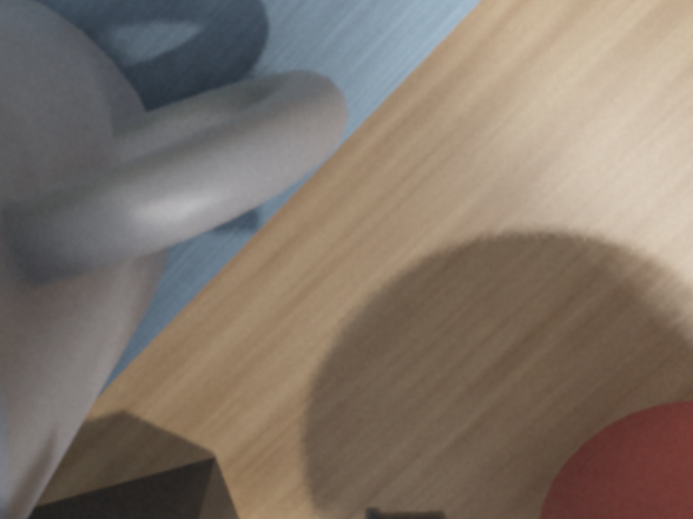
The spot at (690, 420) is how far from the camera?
0.19 m

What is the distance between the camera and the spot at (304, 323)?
0.20 m

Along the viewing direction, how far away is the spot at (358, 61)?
0.18 m

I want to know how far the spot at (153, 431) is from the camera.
0.20 m

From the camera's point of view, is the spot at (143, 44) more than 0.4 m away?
no

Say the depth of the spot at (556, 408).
0.20 m

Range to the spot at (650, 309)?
0.19 m

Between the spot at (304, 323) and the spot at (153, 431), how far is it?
0.04 m

